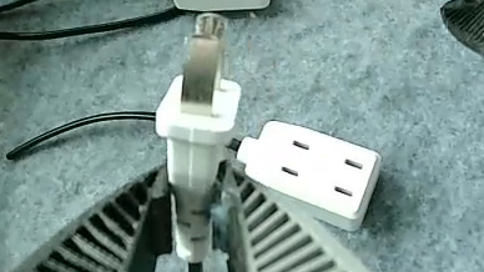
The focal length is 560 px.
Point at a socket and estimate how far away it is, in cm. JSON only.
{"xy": [316, 171], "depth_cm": 22.0}
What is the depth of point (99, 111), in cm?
28.4
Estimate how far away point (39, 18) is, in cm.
32.3
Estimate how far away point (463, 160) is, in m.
0.230
